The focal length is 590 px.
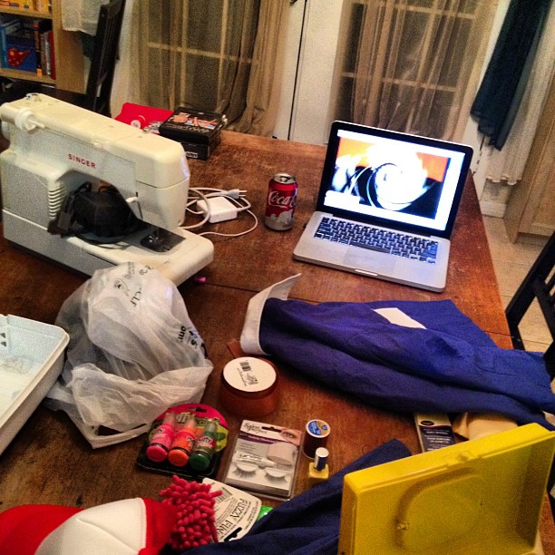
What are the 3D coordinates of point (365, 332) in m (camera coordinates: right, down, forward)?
(0.16, 0.10, 1.07)

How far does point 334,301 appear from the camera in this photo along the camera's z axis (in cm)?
128

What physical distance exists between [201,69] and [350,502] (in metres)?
2.92

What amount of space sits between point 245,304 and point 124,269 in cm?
31

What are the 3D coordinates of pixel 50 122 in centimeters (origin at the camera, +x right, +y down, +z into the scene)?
(-46, -31, 118)

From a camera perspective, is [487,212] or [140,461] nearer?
[140,461]

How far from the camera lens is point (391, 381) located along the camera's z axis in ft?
3.32

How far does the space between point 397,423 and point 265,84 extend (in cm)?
242

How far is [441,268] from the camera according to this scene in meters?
1.41

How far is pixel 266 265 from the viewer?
138 centimetres

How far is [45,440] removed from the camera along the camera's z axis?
90 cm

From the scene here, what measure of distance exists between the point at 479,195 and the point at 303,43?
133 centimetres

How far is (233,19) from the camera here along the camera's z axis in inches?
116

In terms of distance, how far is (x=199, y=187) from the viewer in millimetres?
1642

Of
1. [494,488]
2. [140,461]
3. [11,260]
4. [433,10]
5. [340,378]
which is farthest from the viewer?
[433,10]

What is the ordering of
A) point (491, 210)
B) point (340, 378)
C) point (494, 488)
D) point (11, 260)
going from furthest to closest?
point (491, 210) → point (11, 260) → point (340, 378) → point (494, 488)

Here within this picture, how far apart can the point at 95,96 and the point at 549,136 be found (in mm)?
2162

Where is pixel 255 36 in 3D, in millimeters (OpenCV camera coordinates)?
(-112, -1213, 2961)

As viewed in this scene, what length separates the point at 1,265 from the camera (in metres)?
1.28

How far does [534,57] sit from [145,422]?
2816mm

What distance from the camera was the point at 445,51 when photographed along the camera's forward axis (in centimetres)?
288

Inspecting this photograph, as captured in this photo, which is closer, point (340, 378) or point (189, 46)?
point (340, 378)

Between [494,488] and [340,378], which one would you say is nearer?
[494,488]
